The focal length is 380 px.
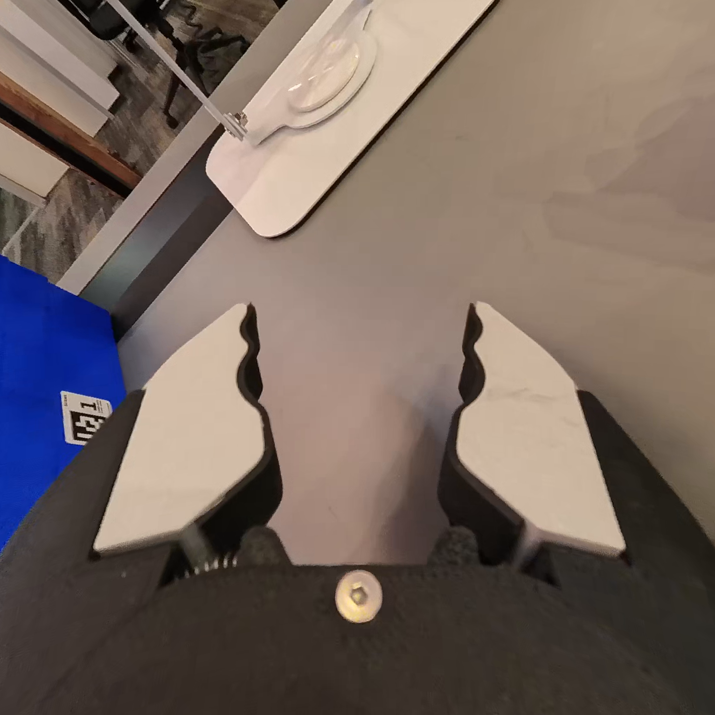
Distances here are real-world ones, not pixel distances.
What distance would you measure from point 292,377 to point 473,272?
0.353 ft

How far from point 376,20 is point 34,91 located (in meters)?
3.844

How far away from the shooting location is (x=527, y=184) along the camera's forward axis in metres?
0.167

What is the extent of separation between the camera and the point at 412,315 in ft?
0.585

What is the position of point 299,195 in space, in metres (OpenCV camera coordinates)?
(-0.038, -0.109, 0.243)

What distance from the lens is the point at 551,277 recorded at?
0.150m

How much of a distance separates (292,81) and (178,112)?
8.767ft

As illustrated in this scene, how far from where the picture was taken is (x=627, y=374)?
5.05 inches

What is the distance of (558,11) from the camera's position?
185 millimetres

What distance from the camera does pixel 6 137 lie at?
2778mm

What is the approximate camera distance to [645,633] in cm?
5.1

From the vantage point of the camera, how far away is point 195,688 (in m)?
0.044

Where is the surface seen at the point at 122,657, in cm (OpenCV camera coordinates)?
(-2.7, 3.4, 4.6)

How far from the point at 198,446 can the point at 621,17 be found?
25.4 centimetres

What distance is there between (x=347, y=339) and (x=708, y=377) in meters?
0.140

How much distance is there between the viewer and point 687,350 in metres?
0.121

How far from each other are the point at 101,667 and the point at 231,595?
0.048ft

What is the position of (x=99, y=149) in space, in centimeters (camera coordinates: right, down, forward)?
(-142.8, -116.3, 203.2)
